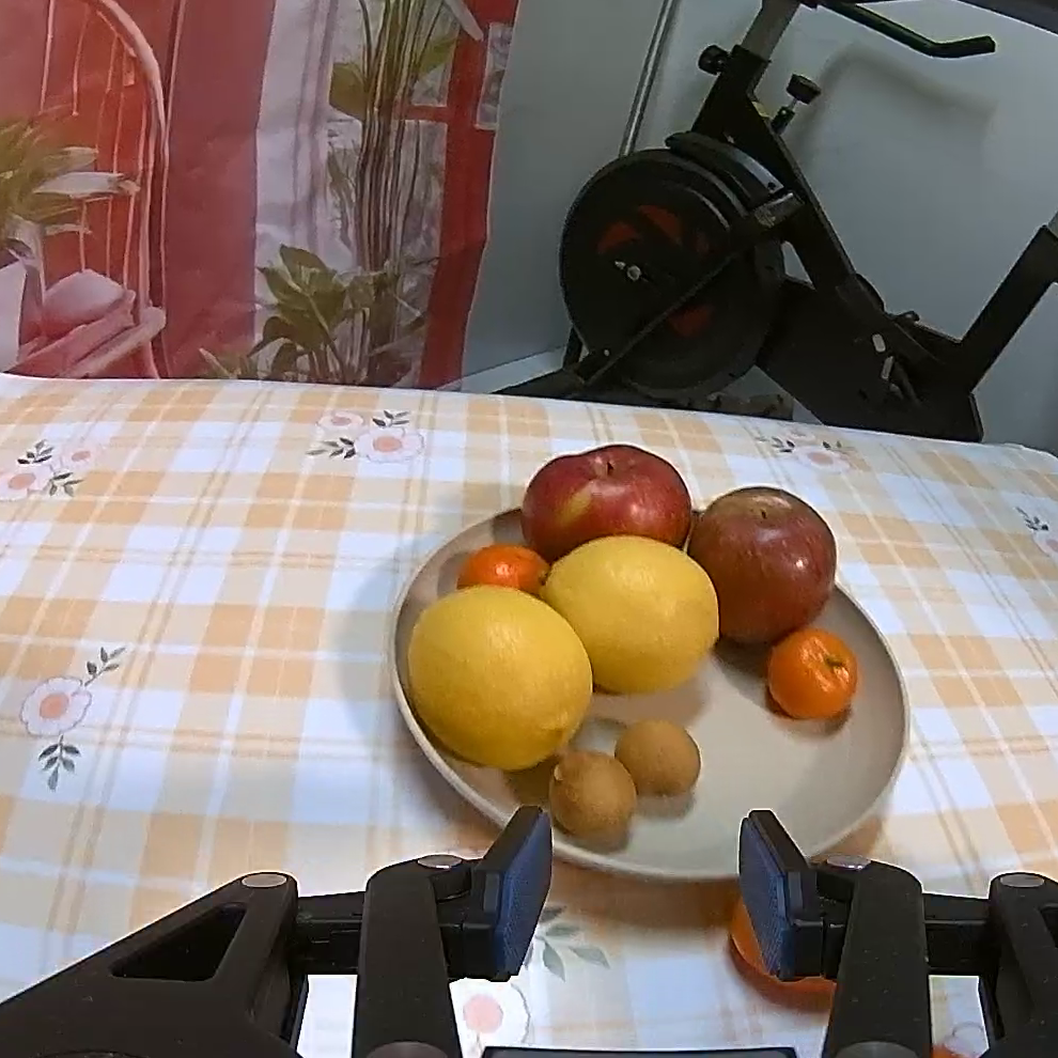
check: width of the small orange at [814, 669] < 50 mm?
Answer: Yes
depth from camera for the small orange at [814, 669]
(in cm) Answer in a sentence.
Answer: Relative to the camera, the small orange at [814, 669] sits at a depth of 29.9 cm.
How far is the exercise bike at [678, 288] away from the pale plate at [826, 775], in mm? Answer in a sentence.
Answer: A straight line from the exercise bike at [678, 288] to the pale plate at [826, 775] would be 1214 mm long.
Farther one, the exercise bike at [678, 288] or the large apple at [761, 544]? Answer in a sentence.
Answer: From the camera's viewpoint, the farther of the exercise bike at [678, 288] and the large apple at [761, 544] is the exercise bike.
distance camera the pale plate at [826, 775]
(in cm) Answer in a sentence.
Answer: The distance between the lens and the pale plate at [826, 775] is 29.0 cm.
